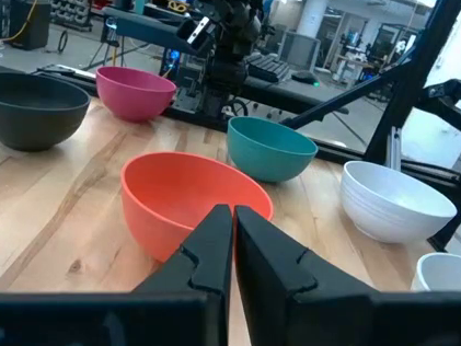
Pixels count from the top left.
To bring the tool in line with the white bowl near (x=449, y=273), nudge it right.
I need to move sideways to line up with the teal-green bowl near (x=286, y=159), and the move is 11.0 cm to the right.
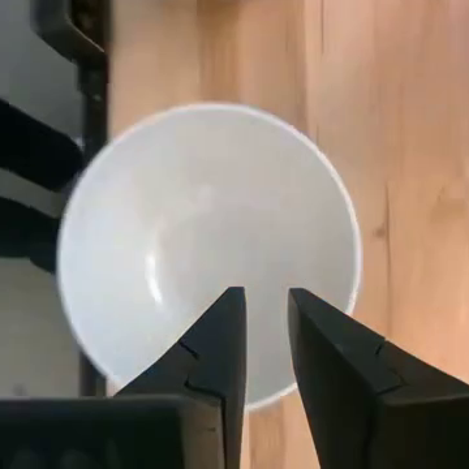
To bring the tool in line with the white bowl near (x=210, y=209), nudge it left.
